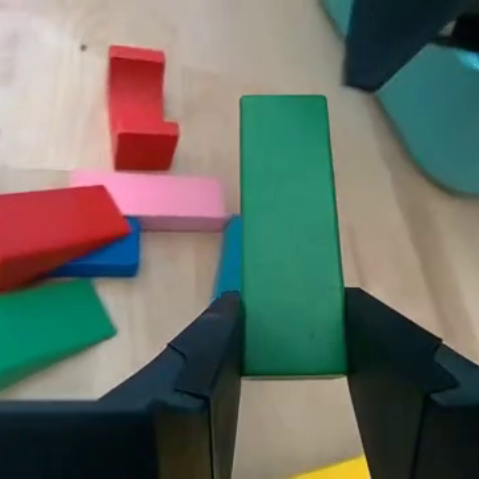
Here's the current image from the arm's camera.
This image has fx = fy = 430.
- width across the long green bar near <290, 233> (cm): 2.4
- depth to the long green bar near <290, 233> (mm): 105
